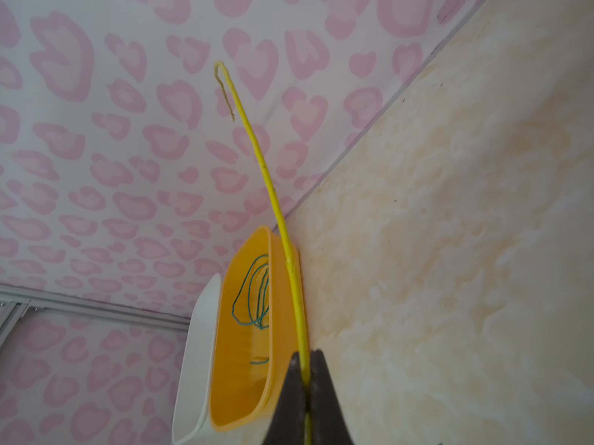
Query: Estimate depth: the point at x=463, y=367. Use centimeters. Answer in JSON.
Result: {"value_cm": 17.8}
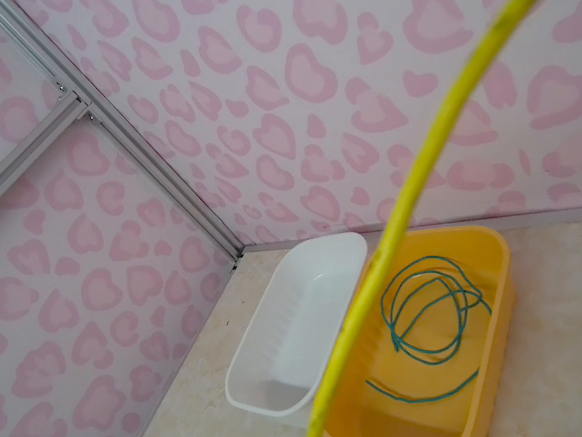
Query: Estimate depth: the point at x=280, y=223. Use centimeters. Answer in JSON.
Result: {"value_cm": 78.5}
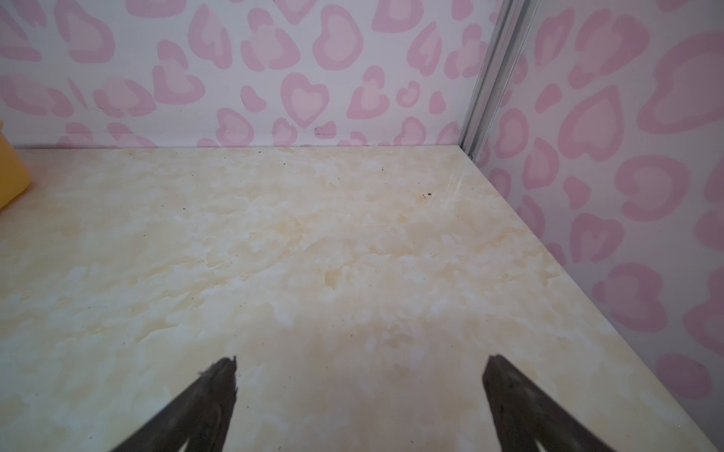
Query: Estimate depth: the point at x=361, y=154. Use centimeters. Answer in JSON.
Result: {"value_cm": 40.1}
